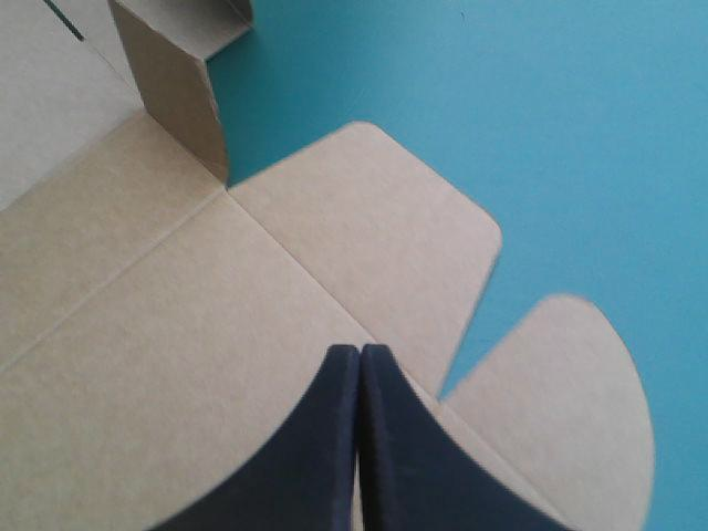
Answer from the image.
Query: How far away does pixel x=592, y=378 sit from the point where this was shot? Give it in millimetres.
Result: It's 279 millimetres away.
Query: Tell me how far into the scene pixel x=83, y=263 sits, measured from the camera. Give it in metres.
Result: Looks like 0.315 metres.
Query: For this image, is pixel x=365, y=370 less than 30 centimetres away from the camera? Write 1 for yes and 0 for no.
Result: 1
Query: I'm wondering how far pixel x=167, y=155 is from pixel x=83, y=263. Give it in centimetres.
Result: I'd say 8.9 centimetres.
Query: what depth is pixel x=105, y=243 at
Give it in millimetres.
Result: Roughly 322 millimetres from the viewpoint.
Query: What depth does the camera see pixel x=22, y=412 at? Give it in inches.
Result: Roughly 10.7 inches from the viewpoint.
